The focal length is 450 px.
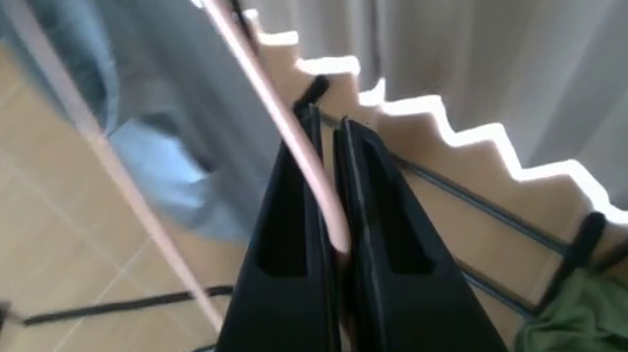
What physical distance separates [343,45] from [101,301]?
0.875 meters

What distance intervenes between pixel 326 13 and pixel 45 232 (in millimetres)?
954

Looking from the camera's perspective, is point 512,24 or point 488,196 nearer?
point 512,24

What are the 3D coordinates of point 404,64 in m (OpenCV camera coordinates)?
(0.214, -0.262, 1.071)

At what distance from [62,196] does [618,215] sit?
1.397 m

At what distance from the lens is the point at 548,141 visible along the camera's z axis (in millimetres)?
972

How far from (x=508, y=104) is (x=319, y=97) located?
0.515 meters

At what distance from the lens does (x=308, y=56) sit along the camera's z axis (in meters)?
1.292

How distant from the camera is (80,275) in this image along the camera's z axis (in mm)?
1160

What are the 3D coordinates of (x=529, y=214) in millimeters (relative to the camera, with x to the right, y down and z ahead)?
(498, 89, 1076)

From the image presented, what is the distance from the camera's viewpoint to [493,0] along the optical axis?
77.3 centimetres

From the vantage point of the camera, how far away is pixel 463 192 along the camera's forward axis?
3.697ft

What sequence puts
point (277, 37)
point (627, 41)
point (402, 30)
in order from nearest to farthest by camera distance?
point (627, 41) < point (402, 30) < point (277, 37)

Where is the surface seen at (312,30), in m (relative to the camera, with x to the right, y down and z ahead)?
(-0.004, -0.373, 1.148)

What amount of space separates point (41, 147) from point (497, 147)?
1.297 m

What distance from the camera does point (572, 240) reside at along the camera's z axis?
1.026 metres

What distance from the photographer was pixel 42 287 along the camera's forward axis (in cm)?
116.7

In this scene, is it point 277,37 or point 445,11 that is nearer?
point 445,11

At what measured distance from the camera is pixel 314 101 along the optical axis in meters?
1.306

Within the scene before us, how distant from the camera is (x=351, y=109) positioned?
4.188 ft

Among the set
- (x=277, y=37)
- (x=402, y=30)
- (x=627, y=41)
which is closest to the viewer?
(x=627, y=41)

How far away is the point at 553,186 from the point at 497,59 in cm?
37.3
